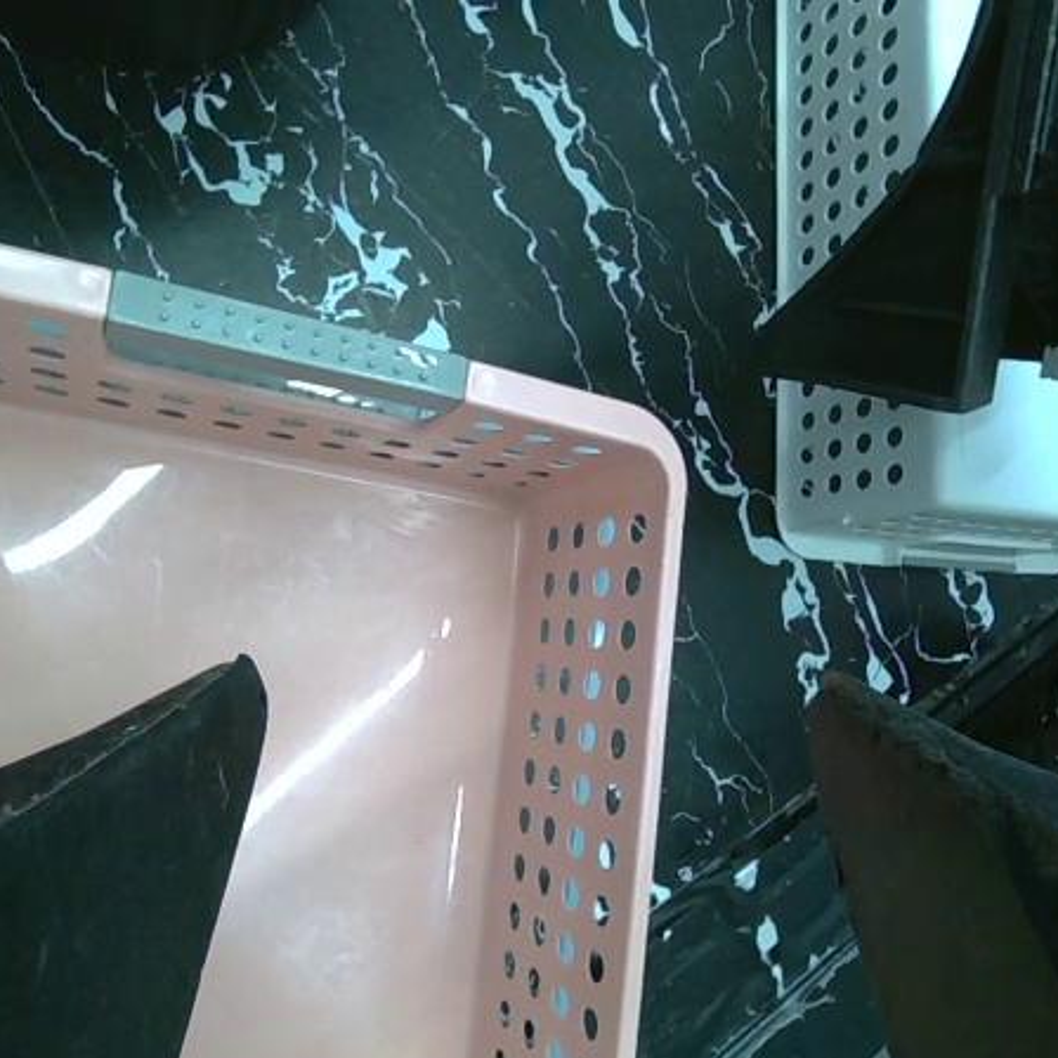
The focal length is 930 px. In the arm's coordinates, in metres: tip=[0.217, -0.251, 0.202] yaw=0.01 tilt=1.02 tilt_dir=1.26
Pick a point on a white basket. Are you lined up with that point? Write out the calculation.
White basket: at (1028, 482)
Going straight down, the gripper lands at: (307, 663)
Gap right in the image ≈ 0.268 m
Gap up in the image ≈ 0.070 m
Image right, in the arm's axes = (cos(yaw), sin(yaw)) = (cos(0.01), sin(0.01)) = (1.000, 0.010)
Image up, in the arm's axes = (-sin(yaw), cos(yaw)) = (-0.010, 1.000)
Move = gap right × image right + gap up × image up = 0.268 × (1.000, 0.010) + 0.070 × (-0.010, 1.000) = (0.267, 0.073) m
Target = tip + move = (0.217, -0.251) + (0.267, 0.073) = (0.484, -0.178) m
Length of the move = √(0.267² + 0.073²) = 0.277 m
Lined up (within 0.02 m)? 0.277 ≥ 0.02, so no
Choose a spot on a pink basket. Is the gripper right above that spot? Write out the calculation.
Pink basket: at (57, 520)
Going straight down, the gripper lands at: (307, 663)
Gap right in the image ≈ -0.072 m
Gap up in the image ≈ 0.040 m
Image right, in the arm's axes = (cos(yaw), sin(yaw)) = (cos(0.01), sin(0.01)) = (1.000, 0.010)
Image up, in the arm's axes = (-sin(yaw), cos(yaw)) = (-0.010, 1.000)
Move = gap right × image right + gap up × image up = -0.072 × (1.000, 0.010) + 0.040 × (-0.010, 1.000) = (-0.072, 0.039) m
Target = tip + move = (0.217, -0.251) + (-0.072, 0.039) = (0.145, -0.212) m
Length of the move = √((-0.072)² + 0.039²) = 0.082 m
Lined up (within 0.02 m)? 0.082 ≥ 0.02, so no
